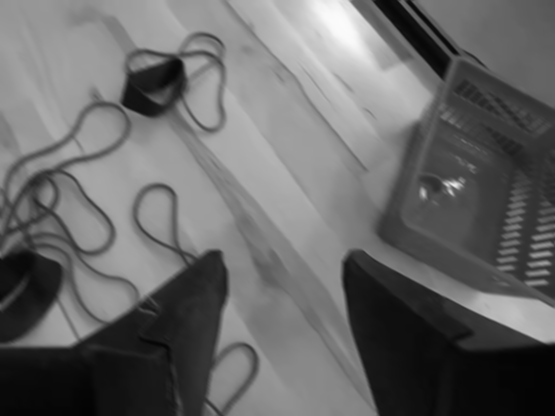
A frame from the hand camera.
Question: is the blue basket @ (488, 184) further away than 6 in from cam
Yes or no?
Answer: yes

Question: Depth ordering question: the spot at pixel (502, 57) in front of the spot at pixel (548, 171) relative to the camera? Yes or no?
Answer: no

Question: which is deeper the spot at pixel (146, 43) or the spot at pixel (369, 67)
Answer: the spot at pixel (369, 67)

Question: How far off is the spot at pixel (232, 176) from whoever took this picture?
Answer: 10.6 in

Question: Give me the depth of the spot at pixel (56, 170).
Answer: 9.5 in

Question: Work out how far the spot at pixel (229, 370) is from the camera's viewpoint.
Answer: 8.9 in

